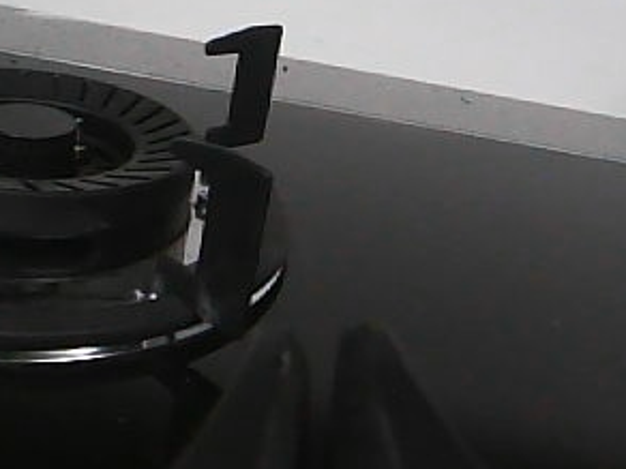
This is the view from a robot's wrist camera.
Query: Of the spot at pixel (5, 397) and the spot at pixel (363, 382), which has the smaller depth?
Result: The spot at pixel (363, 382) is nearer.
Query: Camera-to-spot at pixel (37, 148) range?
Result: Estimated at 32.6cm.
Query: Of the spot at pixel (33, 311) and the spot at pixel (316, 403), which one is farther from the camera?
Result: I think the spot at pixel (33, 311).
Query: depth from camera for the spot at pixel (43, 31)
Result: Depth: 56.2cm.
